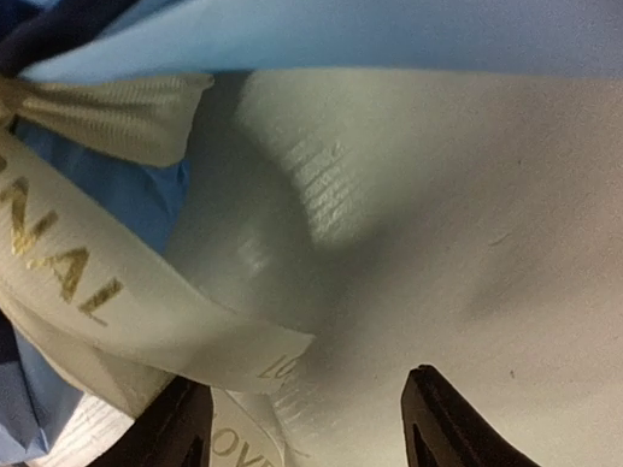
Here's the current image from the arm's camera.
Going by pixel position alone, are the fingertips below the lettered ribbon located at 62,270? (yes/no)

yes

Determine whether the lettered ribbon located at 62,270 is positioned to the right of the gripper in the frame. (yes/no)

no

